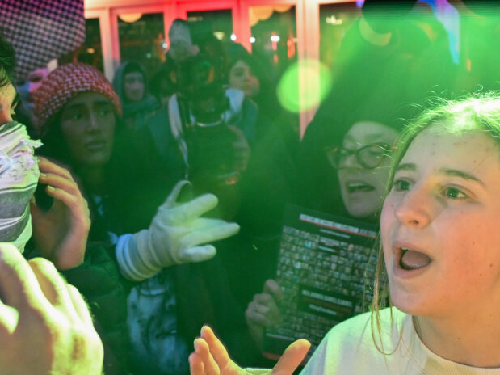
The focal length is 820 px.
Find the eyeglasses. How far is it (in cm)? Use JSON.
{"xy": [361, 154], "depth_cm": 139.8}
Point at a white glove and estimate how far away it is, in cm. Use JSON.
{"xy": [172, 237], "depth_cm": 135.0}
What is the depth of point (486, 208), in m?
1.038
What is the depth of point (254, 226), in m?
1.445
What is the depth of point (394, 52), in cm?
140.8
